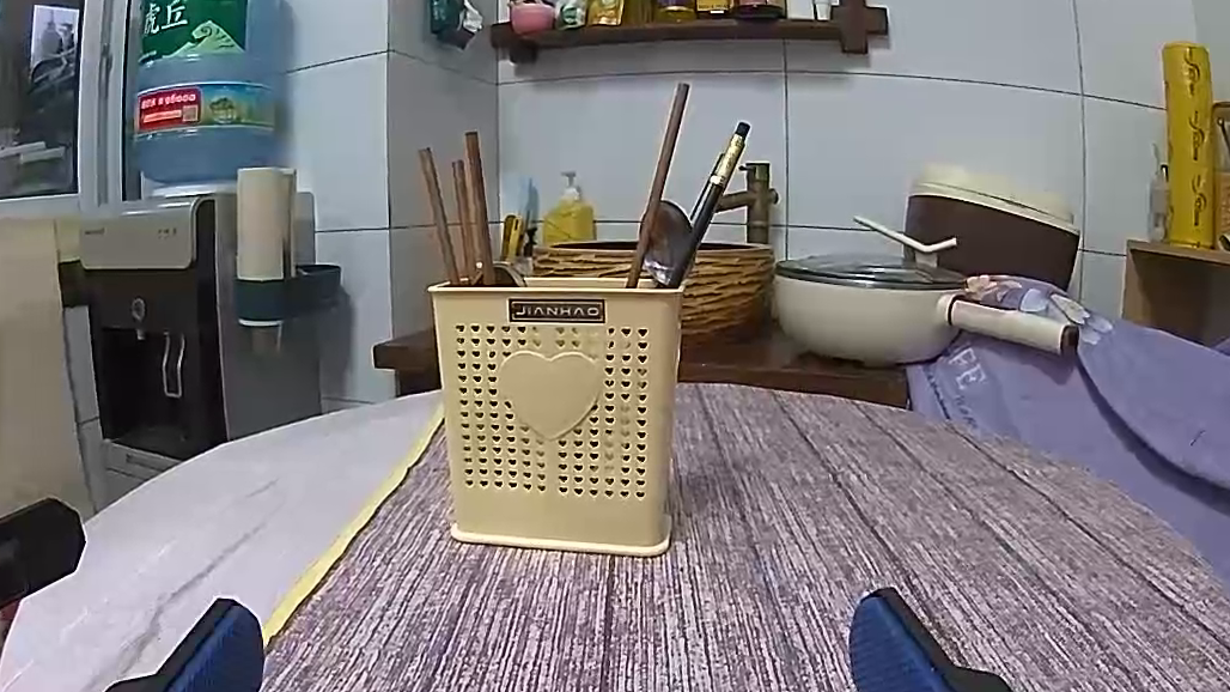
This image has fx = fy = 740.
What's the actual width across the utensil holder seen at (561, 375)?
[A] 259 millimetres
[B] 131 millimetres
B
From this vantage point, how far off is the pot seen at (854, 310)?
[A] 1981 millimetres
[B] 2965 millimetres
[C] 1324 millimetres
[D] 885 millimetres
D
